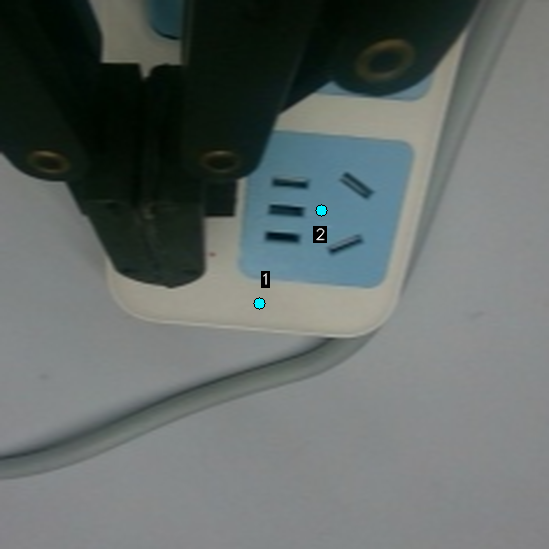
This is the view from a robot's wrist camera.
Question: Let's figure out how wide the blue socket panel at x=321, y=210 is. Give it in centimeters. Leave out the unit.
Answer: 3.3

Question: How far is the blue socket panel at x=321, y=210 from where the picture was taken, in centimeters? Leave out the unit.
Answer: 10.9

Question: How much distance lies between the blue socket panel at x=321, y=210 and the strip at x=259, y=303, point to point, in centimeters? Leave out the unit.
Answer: 2.6

